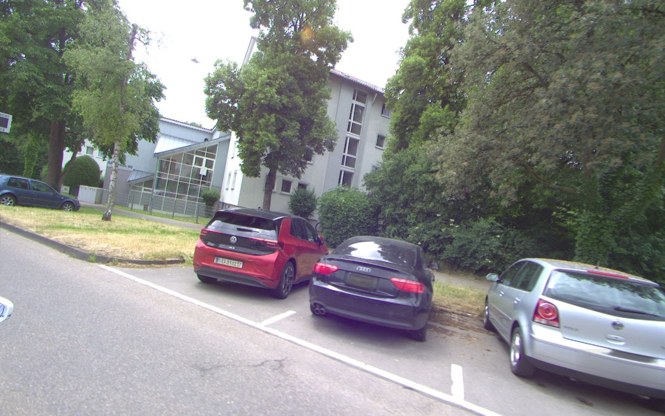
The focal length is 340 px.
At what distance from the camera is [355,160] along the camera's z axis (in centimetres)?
2822

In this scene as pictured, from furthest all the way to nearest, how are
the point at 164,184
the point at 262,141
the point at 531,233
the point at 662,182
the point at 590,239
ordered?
the point at 164,184
the point at 262,141
the point at 531,233
the point at 590,239
the point at 662,182

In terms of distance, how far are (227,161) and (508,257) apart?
87.4 feet

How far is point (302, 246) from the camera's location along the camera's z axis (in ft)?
22.2

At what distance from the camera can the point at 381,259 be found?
4931mm

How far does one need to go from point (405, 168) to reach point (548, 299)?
42.3 feet

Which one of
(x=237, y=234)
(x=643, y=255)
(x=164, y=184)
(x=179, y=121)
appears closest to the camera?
(x=237, y=234)

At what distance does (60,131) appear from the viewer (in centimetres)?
2161

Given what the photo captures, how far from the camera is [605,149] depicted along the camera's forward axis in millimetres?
5561

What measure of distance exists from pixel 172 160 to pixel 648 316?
130ft

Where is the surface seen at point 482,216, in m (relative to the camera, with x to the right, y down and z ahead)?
(6.31, -0.03, 14.46)

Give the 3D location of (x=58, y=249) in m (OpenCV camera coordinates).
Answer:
(-5.91, 0.65, 7.32)

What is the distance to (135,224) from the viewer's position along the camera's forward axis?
1407 centimetres

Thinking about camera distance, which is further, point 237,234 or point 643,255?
point 643,255

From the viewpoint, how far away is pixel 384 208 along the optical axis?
16.1m

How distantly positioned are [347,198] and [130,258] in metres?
11.3

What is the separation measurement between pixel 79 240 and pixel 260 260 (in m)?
4.89

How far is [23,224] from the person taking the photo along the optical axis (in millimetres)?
8807

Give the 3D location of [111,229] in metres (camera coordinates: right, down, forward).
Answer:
(-7.02, 0.37, 10.74)

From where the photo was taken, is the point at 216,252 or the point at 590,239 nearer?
the point at 216,252

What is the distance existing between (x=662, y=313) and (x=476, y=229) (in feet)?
32.7

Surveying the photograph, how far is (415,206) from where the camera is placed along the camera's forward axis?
1490 centimetres

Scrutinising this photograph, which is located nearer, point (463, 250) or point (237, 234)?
point (237, 234)
